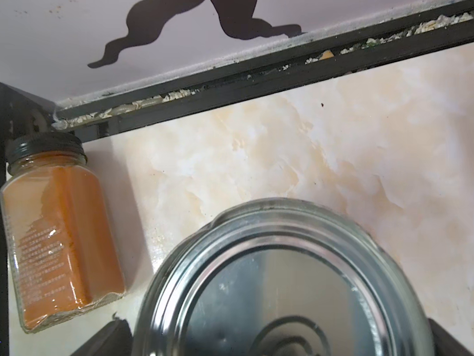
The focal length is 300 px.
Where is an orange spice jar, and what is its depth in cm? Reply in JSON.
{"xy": [64, 256], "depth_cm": 16.4}
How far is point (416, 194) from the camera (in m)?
0.196
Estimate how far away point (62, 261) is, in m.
0.164
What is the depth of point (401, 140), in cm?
20.3
